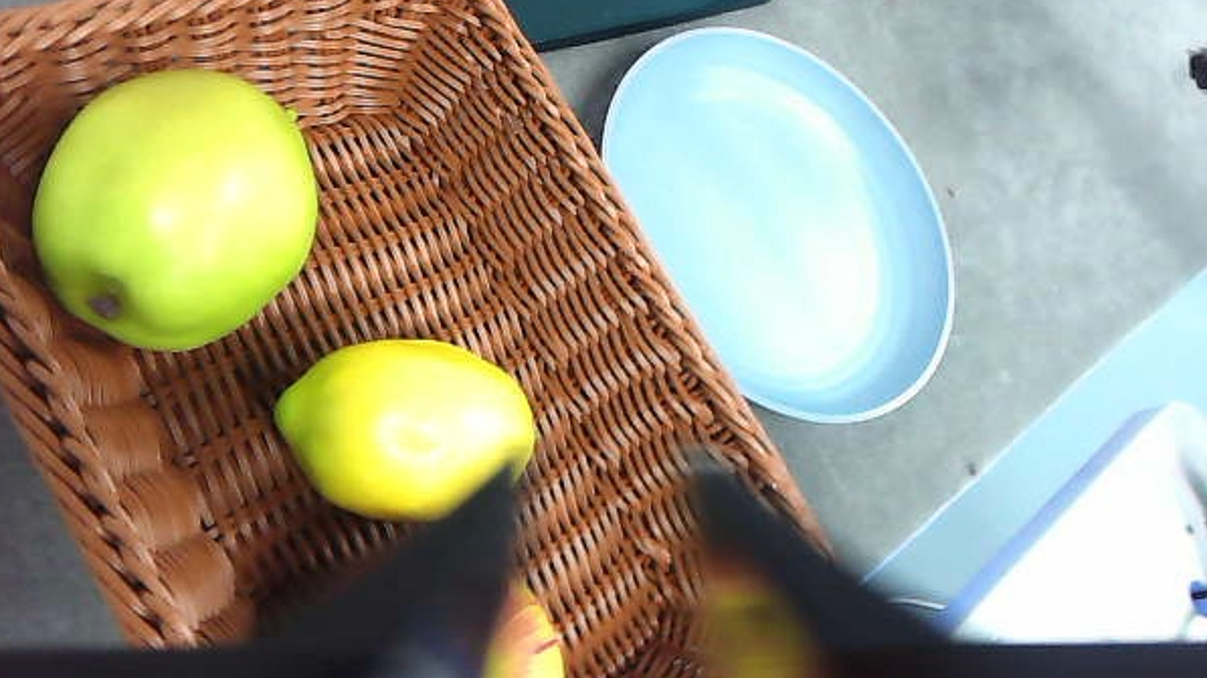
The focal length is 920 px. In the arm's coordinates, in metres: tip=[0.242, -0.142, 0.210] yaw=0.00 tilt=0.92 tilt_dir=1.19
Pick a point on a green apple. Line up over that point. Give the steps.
Green apple: at (176, 195)
Where the gripper would land: (334, 627)
Gap right in the picture ≈ -0.069 m
Gap up in the picture ≈ 0.095 m
Picture right, in the arm's axes = (cos(yaw), sin(yaw)) = (cos(0.00), sin(0.00)) = (1.000, 0.000)
Picture up, in the arm's axes = (-sin(yaw), cos(yaw)) = (0.000, 1.000)
Move = gap right × picture right + gap up × picture up = -0.069 × (1.000, 0.000) + 0.095 × (0.000, 1.000) = (-0.069, 0.095) m
New position = tip + move = (0.242, -0.142) + (-0.069, 0.095) = (0.173, -0.047) m
Length of the move = √((-0.069)² + 0.095²) = 0.117 m
Lined up to begin with (within 0.02 m)? 0.117 ≥ 0.02, so no
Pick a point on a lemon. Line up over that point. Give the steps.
Lemon: at (397, 424)
Where the gripper would land: (334, 627)
Gap right in the picture ≈ -0.001 m
Gap up in the picture ≈ 0.047 m
Picture right, in the arm's axes = (cos(yaw), sin(yaw)) = (cos(0.00), sin(0.00)) = (1.000, 0.000)
Picture up, in the arm's axes = (-sin(yaw), cos(yaw)) = (0.000, 1.000)
Move = gap right × picture right + gap up × picture up = -0.001 × (1.000, 0.000) + 0.047 × (0.000, 1.000) = (-0.001, 0.047) m
New position = tip + move = (0.242, -0.142) + (-0.001, 0.047) = (0.241, -0.095) m
Length of the move = √((-0.001)² + 0.047²) = 0.047 m
Lined up to begin with (within 0.02 m)? 0.047 ≥ 0.02, so no
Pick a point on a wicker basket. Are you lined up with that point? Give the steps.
Wicker basket: at (478, 229)
Where the gripper would land: (334, 627)
Gap right in the picture ≈ 0.034 m
Gap up in the picture ≈ 0.147 m
Picture right, in the arm's axes = (cos(yaw), sin(yaw)) = (cos(0.00), sin(0.00)) = (1.000, 0.000)
Picture up, in the arm's axes = (-sin(yaw), cos(yaw)) = (0.000, 1.000)
Move = gap right × picture right + gap up × picture up = 0.034 × (1.000, 0.000) + 0.147 × (0.000, 1.000) = (0.034, 0.147) m
New position = tip + move = (0.242, -0.142) + (0.034, 0.147) = (0.276, 0.005) m
Length of the move = √(0.034² + 0.147²) = 0.151 m
Lined up (within 0.02 m)? 0.151 ≥ 0.02, so no
